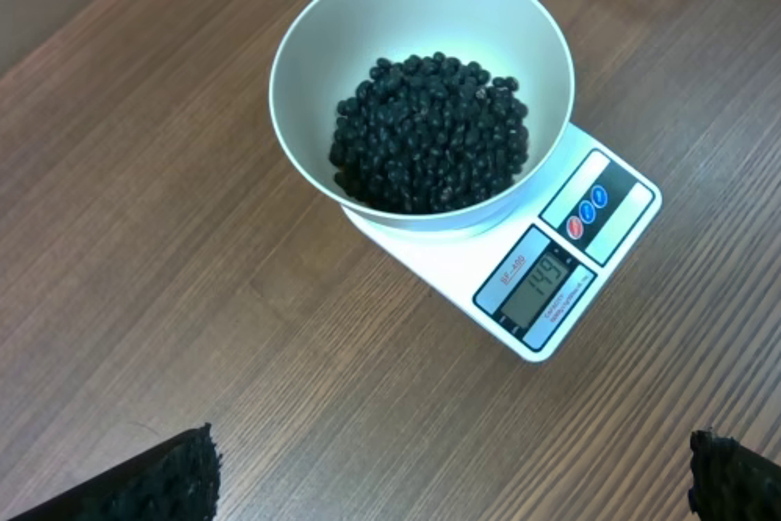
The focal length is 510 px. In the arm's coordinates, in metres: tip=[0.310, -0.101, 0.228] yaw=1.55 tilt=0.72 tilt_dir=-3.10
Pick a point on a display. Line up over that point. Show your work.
Display: pixel (545, 279)
Where the gripper would land: (481, 430)
Error right in the image ~ 0.041 m
Error up in the image ~ 0.097 m
Image right, in the arm's axes = (cos(yaw), sin(yaw)) = (cos(1.55), sin(1.55)) = (0.021, 1.000)
Image up, in the arm's axes = (-sin(yaw), cos(yaw)) = (-1.000, 0.021)
Move = error right * image right + error up * image up = 0.041 * (0.021, 1.000) + 0.097 * (-1.000, 0.021) = (-0.096, 0.043) m
New position = tip + move = (0.310, -0.101) + (-0.096, 0.043) = (0.214, -0.058) m
Distance to move = sqrt((-0.096)**2 + 0.043**2) = 0.105 m
Lined up to begin with (within 0.02 m)? 0.105 >= 0.02, so no
